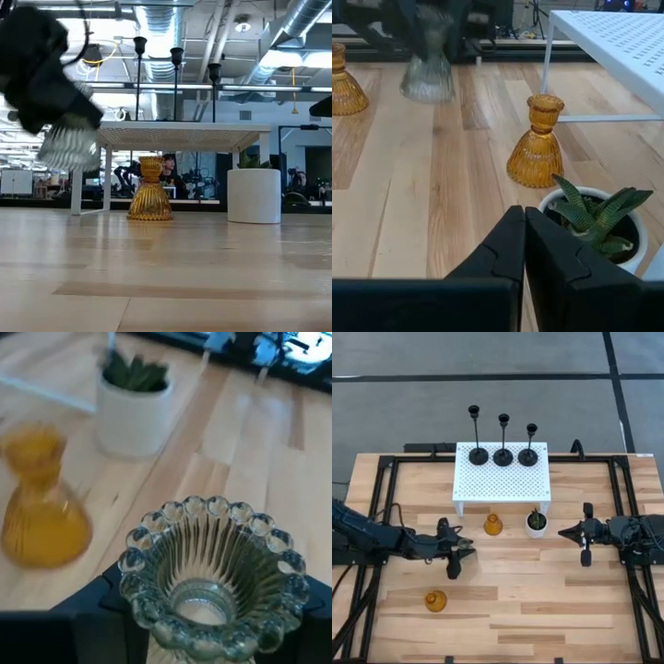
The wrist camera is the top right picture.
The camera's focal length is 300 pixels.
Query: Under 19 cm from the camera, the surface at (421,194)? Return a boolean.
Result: false
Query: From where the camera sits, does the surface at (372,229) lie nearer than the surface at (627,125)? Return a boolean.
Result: true
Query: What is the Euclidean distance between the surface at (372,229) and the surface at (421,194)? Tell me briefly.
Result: Somewhere around 6.2 cm.
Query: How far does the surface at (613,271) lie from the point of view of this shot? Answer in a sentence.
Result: That's 6.1 cm.
